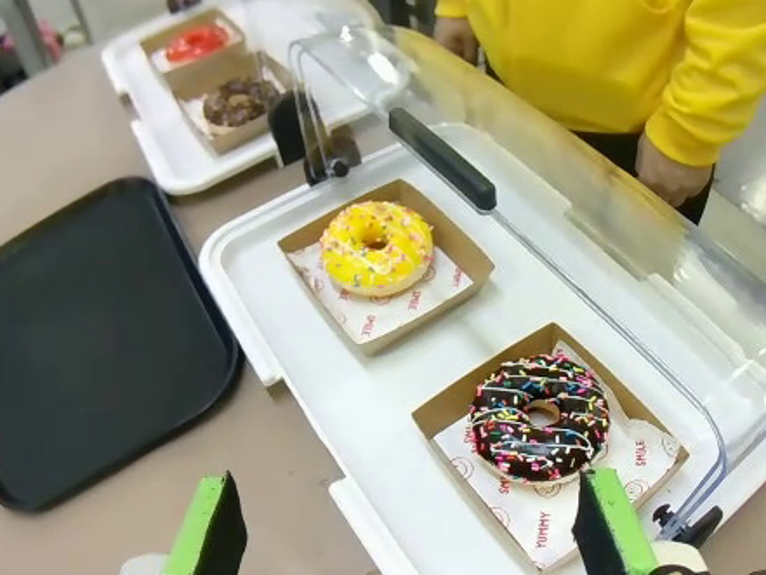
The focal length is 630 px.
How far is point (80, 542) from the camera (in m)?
0.389
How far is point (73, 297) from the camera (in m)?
0.545
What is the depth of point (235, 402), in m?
0.464
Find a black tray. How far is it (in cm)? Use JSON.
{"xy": [103, 348], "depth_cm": 50.4}
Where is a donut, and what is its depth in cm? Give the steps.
Location: (527, 452)
Edge pixels: (473, 434), (607, 404)
Size in pixels = √((607 − 473)² + (434 − 404)²) = 137 px
Physical size ≈ 9.1 cm
Distance = focal length × physical size / size in pixels = 630 × 9.1 / 137 = 41.8 cm
